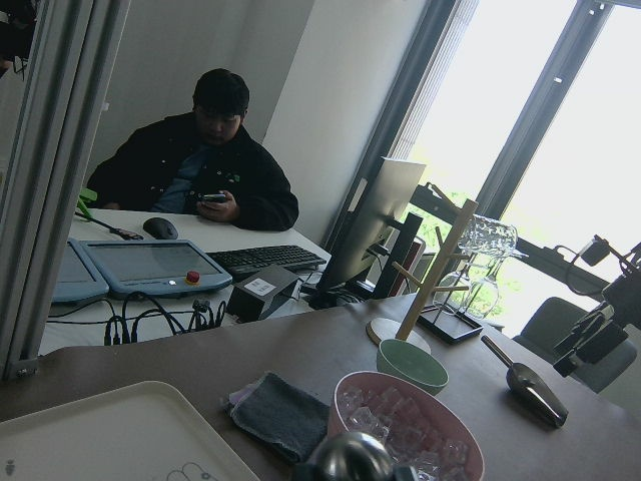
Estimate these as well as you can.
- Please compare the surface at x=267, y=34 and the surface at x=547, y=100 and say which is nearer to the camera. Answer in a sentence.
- Between the surface at x=267, y=34 and the surface at x=547, y=100, the one closer to the camera is the surface at x=267, y=34.
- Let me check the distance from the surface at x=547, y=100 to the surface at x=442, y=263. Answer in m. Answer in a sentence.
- From the surface at x=547, y=100 to the surface at x=442, y=263 it is 2.22 meters.
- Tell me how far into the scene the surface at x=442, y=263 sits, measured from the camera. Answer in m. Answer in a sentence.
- The camera is separated from the surface at x=442, y=263 by 0.94 meters.
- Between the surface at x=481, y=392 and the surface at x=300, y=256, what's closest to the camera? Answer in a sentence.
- Between the surface at x=481, y=392 and the surface at x=300, y=256, the one more in the foreground is the surface at x=481, y=392.
